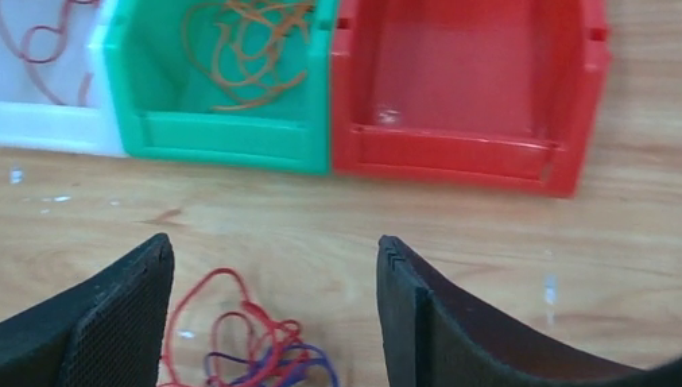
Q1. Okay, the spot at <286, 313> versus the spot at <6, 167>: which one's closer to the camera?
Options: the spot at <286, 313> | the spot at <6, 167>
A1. the spot at <286, 313>

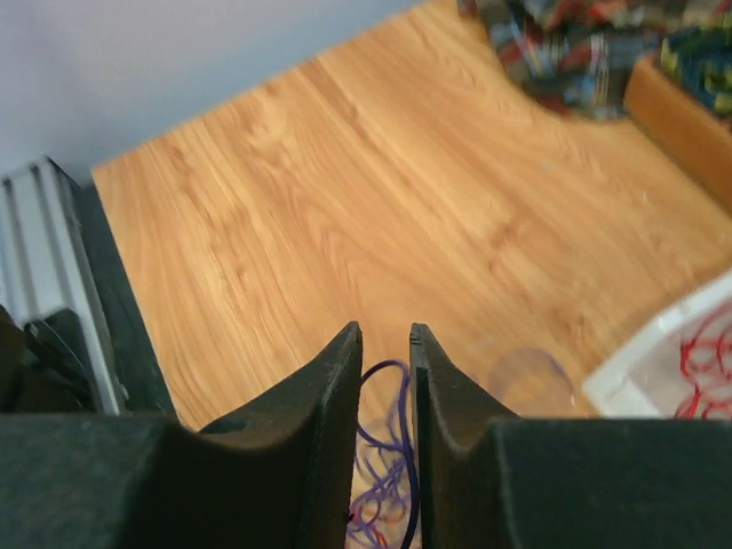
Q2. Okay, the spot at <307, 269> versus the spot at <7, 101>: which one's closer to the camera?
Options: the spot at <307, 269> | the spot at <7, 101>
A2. the spot at <307, 269>

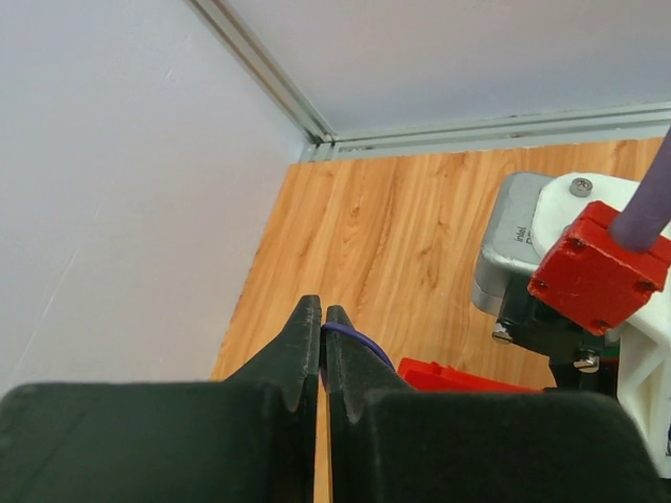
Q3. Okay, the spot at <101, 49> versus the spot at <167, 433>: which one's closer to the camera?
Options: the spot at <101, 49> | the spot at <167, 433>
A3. the spot at <167, 433>

